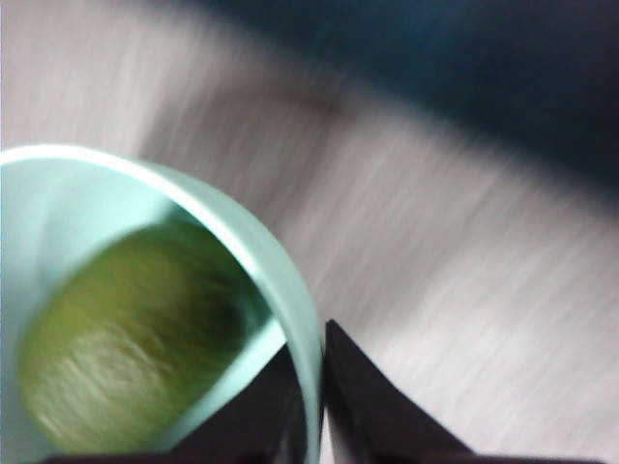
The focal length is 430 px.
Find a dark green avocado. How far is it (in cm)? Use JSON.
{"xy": [125, 338], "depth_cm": 11.6}
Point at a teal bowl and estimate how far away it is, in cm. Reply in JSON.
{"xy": [241, 241], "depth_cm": 9.2}
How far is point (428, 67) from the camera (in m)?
0.134
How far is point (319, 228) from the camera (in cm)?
15.7
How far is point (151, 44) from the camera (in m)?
0.154
